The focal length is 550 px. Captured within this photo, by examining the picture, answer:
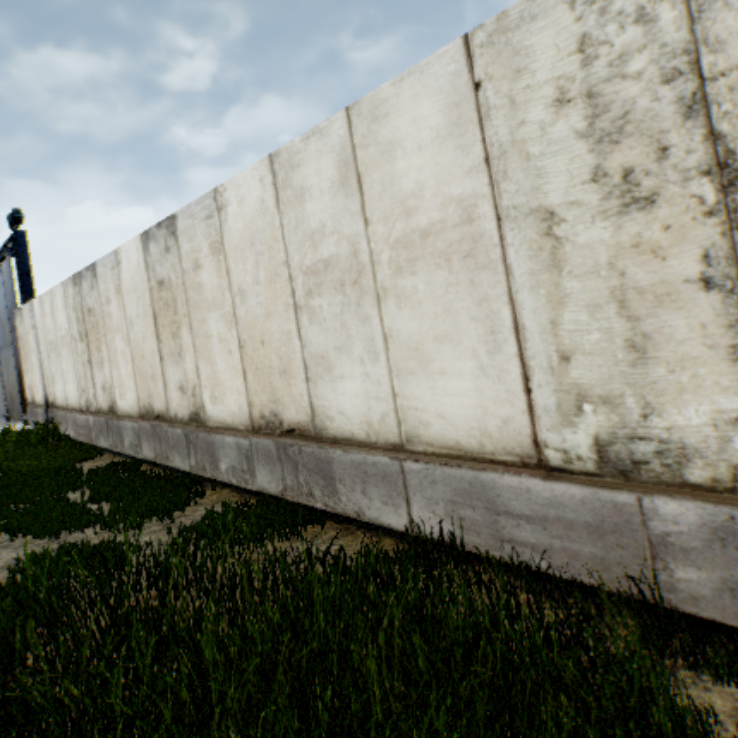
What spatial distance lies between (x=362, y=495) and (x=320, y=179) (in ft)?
9.55

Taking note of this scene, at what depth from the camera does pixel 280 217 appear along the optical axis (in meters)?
5.38

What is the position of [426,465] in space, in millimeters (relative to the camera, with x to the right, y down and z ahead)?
(429, 741, 4556)

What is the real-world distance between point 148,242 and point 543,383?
6.37m

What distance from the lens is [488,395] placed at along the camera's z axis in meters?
4.05

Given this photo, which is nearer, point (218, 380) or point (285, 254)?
point (285, 254)

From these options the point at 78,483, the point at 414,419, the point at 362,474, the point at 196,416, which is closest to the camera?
the point at 414,419

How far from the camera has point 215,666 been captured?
3148 mm

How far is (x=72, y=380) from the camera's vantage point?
12032 millimetres

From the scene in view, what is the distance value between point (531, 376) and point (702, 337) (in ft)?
3.32

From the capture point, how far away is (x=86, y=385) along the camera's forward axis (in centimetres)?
1128

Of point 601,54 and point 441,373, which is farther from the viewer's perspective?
point 441,373

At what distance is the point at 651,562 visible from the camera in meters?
3.46

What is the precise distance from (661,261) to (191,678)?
340cm

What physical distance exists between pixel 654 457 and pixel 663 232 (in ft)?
4.09

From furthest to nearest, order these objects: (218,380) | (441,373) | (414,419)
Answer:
(218,380), (414,419), (441,373)

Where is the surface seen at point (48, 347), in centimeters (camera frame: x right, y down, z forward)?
(-822, -55, 1330)

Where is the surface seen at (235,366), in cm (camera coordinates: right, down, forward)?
(-163, -5, 654)

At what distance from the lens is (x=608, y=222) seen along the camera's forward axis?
3.22 m

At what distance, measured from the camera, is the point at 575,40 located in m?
3.10

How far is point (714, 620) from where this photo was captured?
329cm

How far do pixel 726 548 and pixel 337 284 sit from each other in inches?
127
